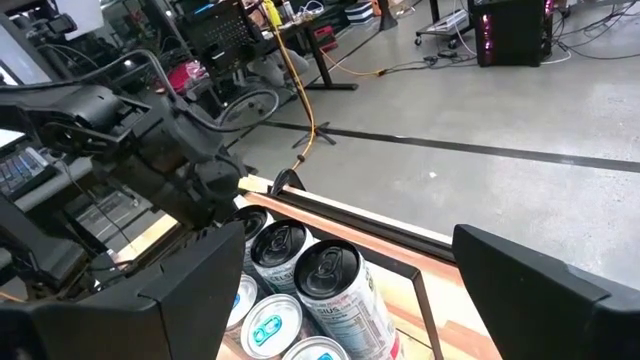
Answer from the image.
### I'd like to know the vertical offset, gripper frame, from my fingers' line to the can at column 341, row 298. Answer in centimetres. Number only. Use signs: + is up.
-10.3

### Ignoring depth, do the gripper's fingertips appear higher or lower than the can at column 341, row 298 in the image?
higher

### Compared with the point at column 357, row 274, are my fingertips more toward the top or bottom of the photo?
top

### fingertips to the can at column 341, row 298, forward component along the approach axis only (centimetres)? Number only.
8.8

